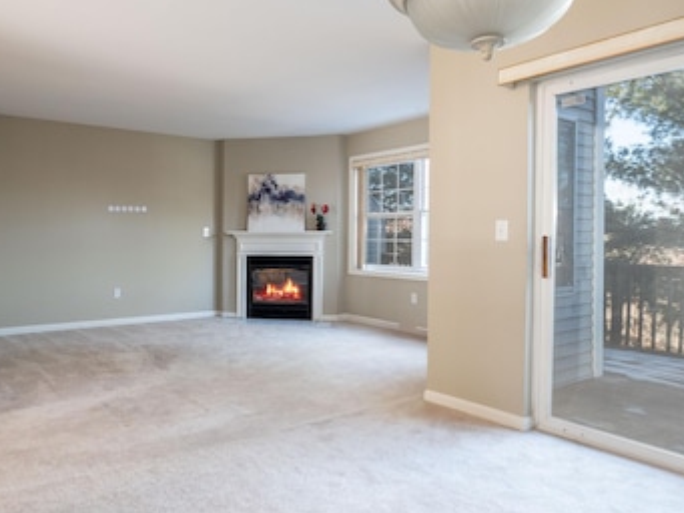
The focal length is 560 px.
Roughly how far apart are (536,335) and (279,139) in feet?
16.3

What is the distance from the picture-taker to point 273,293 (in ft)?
24.4

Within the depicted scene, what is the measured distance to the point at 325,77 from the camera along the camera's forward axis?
188 inches

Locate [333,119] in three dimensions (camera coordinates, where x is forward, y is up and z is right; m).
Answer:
(6.49, 1.55, -0.13)

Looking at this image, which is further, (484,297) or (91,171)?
(91,171)

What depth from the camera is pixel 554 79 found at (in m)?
3.30

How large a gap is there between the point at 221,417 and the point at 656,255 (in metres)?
2.45

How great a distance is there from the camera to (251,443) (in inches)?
114

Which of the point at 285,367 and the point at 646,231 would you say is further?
the point at 285,367

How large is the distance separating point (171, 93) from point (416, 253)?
10.8ft

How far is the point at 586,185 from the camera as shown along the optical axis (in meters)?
3.24

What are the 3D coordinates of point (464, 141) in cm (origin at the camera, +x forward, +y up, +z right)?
(367, 71, 73)

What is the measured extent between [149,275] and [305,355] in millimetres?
2797

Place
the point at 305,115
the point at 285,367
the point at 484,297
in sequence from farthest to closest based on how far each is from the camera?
1. the point at 305,115
2. the point at 285,367
3. the point at 484,297

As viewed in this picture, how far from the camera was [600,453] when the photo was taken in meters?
3.05

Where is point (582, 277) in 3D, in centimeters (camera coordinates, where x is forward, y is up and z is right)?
(326, -12, 127)

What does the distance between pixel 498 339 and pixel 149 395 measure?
2.27 metres

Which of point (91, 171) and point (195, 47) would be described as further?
point (91, 171)

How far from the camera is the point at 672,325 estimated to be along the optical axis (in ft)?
9.68

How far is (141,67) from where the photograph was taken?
14.1 feet

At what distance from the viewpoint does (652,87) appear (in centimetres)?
302

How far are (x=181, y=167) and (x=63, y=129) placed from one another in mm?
1555

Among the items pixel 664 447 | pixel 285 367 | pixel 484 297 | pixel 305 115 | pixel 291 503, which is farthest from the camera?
pixel 305 115
